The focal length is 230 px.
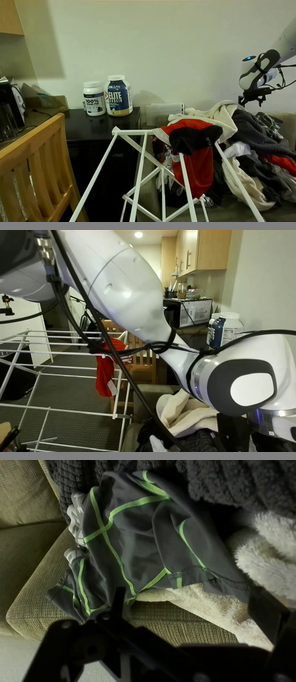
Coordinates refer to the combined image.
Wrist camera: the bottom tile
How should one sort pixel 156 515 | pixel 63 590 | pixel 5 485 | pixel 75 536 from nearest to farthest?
1. pixel 156 515
2. pixel 75 536
3. pixel 63 590
4. pixel 5 485

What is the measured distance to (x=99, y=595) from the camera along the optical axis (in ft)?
1.17

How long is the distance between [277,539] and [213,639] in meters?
0.28

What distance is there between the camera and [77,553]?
391 mm

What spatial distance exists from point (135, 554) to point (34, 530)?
2.016ft

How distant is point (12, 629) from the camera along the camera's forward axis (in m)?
0.57

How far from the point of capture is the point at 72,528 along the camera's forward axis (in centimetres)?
44.1

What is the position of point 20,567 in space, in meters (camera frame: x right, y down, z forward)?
(-0.355, -0.009, 0.627)

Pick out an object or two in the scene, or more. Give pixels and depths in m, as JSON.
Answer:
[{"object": "cycling shorts", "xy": [138, 537], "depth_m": 0.266}]

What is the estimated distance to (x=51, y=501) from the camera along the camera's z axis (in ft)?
2.41

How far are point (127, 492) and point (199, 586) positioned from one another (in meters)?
0.14

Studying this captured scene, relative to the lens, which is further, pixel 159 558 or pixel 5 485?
pixel 5 485

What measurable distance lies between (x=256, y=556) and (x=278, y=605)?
0.03 m

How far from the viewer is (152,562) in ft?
0.96

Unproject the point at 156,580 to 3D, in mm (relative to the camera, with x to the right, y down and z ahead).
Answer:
(11, 14, 306)

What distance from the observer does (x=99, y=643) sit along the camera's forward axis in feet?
0.38

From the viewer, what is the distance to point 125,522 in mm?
264

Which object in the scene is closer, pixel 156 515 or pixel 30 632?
pixel 156 515
